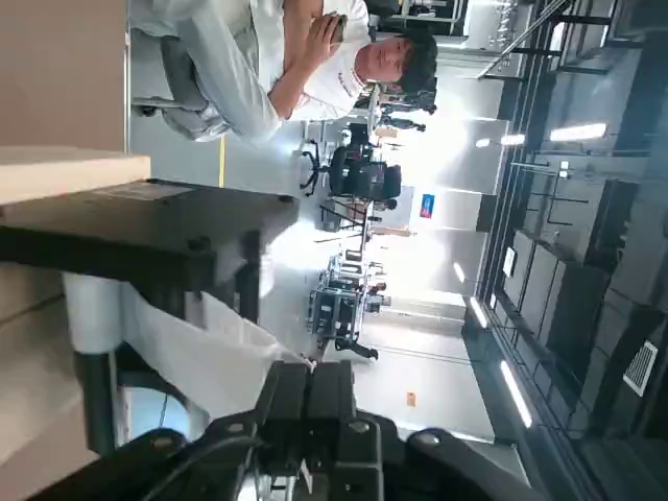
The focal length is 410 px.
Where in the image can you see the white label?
(197, 355)

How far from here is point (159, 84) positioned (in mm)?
1639

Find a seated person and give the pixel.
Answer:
(312, 63)

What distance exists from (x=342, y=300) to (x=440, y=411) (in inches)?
89.33

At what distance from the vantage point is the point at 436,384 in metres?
6.463

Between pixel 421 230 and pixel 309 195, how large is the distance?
2661 mm

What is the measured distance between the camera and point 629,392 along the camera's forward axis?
3834 mm

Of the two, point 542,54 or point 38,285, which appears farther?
point 542,54

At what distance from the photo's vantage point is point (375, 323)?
7.306 meters

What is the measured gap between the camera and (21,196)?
0.255 metres

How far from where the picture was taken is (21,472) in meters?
0.410

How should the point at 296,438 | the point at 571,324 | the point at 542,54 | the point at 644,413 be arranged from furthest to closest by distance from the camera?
the point at 542,54, the point at 571,324, the point at 644,413, the point at 296,438

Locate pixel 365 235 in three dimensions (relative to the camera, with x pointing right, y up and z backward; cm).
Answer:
(45.7, 31.2, -647.6)

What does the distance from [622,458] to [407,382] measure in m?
3.066

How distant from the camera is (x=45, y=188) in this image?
0.272 meters

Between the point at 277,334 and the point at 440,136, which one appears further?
the point at 440,136

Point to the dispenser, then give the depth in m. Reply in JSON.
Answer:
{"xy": [137, 223], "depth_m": 0.236}

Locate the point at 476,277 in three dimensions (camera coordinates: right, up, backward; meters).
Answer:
(2.384, -0.382, -6.906)

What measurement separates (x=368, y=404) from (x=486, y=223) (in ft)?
11.410

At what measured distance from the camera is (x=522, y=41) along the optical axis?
19.190 feet
